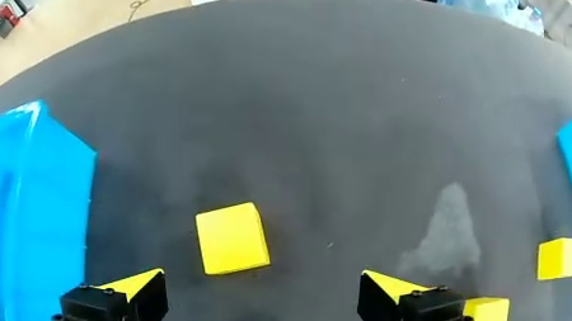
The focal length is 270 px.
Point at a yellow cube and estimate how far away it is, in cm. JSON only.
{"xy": [230, 231], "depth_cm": 12.7}
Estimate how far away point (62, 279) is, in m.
0.124
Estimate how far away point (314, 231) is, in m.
0.150
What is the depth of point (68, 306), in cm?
6.0
